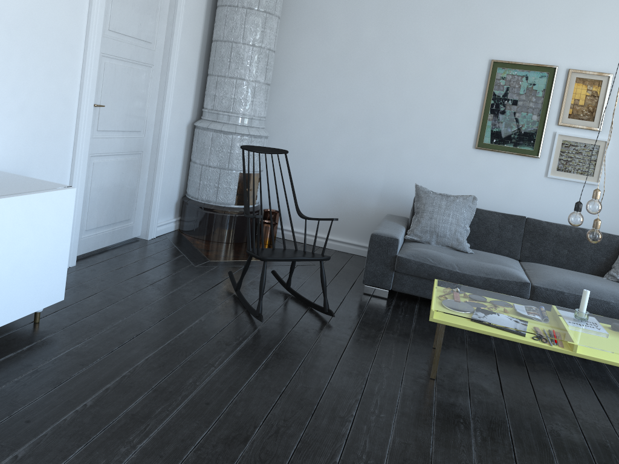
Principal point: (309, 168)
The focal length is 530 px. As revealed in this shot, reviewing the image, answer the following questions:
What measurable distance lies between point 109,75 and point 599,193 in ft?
10.6

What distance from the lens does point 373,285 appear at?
4.05m

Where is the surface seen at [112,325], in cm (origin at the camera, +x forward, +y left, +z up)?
(290, 107, -86)

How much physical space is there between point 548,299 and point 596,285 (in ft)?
1.48

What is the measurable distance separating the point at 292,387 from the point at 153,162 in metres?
2.62

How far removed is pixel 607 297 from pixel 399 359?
1.67 meters

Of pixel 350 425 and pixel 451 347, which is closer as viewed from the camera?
pixel 350 425

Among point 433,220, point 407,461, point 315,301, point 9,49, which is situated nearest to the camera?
point 407,461

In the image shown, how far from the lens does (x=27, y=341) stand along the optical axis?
2.59 m

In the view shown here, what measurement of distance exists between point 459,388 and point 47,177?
273 centimetres

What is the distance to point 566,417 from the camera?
2.67 metres

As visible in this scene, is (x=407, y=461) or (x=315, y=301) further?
(x=315, y=301)

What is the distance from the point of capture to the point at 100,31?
3.54 metres

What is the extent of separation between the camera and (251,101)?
4882 mm

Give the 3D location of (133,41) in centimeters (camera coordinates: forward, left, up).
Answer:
(407, 134, 97)

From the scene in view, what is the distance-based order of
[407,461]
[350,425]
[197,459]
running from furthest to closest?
1. [350,425]
2. [407,461]
3. [197,459]

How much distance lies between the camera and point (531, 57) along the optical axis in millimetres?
4731

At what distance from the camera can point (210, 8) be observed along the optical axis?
502 centimetres

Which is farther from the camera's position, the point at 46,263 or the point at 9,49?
the point at 9,49

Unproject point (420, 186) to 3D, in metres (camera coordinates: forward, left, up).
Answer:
(4.57, -0.95, -0.16)

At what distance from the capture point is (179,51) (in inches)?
179

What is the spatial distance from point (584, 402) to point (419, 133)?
8.92 feet

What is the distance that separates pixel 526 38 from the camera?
4731 mm
